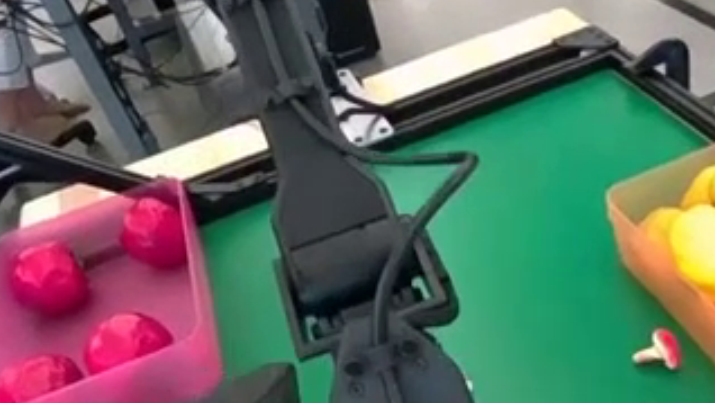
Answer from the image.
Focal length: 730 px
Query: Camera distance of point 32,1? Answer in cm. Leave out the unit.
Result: 216.0
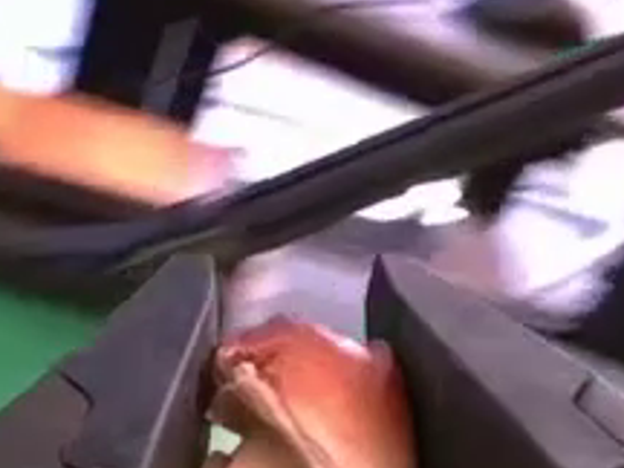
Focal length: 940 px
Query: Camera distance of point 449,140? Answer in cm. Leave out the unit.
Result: 35.4
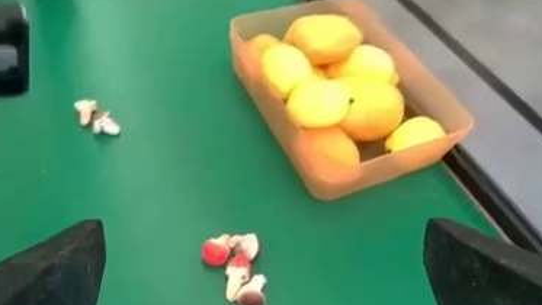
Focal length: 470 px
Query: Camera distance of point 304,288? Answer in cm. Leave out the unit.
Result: 44.6
